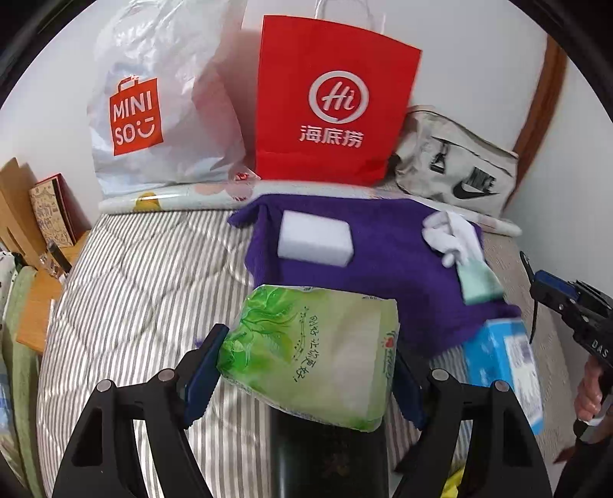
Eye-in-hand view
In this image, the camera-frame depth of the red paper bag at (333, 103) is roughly 27 cm.
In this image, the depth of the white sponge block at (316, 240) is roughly 25 cm.
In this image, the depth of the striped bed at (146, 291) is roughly 23 cm.
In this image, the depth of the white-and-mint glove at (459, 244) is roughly 28 cm.
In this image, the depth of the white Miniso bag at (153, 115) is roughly 20 cm.
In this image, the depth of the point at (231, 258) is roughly 27 cm.
